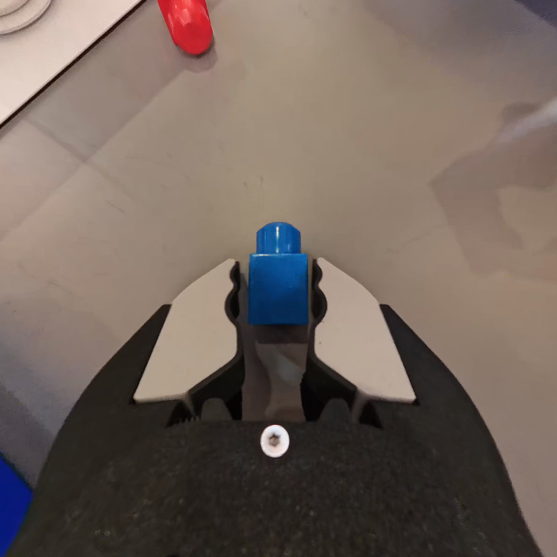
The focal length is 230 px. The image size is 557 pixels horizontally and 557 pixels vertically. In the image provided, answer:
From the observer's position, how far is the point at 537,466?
136mm

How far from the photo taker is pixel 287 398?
0.144 m

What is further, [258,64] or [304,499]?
[258,64]

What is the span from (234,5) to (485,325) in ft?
0.986

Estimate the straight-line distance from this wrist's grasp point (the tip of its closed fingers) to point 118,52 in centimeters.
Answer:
20.8

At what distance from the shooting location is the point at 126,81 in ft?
0.579

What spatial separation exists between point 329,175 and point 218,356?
145mm

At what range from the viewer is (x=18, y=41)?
0.177 metres

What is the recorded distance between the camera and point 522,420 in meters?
0.140

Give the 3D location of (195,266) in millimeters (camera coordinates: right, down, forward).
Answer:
(-55, -8, 156)

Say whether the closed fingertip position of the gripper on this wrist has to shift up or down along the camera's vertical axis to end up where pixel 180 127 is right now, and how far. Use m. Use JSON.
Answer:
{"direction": "up", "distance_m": 0.101}

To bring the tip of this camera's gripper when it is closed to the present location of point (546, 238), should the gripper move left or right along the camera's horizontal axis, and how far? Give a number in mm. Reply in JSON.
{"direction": "right", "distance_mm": 181}

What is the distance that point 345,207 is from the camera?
16.1 cm

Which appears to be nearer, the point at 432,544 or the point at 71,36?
the point at 432,544

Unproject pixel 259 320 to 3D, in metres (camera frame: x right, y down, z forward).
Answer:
(-0.010, 0.022, 0.120)

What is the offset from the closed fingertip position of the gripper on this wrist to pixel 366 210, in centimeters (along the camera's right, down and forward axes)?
(6.2, -3.7, 1.8)

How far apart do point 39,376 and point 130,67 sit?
22.8cm

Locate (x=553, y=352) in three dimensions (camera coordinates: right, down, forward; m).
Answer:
(0.171, 0.046, 0.146)

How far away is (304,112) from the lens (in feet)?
0.565

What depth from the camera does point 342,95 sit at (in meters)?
0.174

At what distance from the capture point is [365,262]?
0.510ft

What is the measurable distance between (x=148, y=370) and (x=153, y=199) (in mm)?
135

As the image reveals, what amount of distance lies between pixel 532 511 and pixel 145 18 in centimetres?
42.3

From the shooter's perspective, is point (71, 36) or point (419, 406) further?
point (71, 36)

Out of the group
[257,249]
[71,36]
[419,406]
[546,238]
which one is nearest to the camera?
[419,406]

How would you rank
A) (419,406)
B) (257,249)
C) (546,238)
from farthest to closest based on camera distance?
1. (546,238)
2. (257,249)
3. (419,406)

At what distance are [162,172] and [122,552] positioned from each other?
0.605ft
